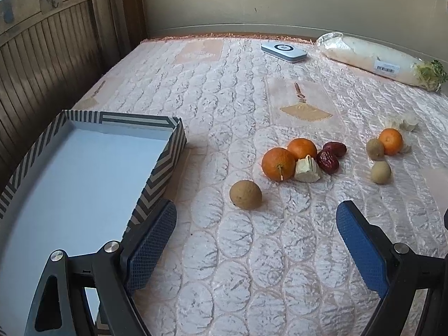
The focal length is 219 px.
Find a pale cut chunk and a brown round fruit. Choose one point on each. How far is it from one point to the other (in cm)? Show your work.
Pale cut chunk: pixel (307, 169), depth ≈ 20.1 cm
Brown round fruit: pixel (245, 194), depth ≈ 18.2 cm
Difference in the image plane ≈ 6.0 cm
Depth difference = 20.1 - 18.2 = 1.9 cm
Straight-line distance = √(difference in the image plane² + depth difference²) = √(6.0² + 1.9²) = 6.3 cm
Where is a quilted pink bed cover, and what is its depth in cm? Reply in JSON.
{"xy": [259, 270], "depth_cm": 15.5}
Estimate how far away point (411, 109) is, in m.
0.34
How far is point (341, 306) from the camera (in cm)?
12.9
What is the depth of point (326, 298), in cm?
13.6
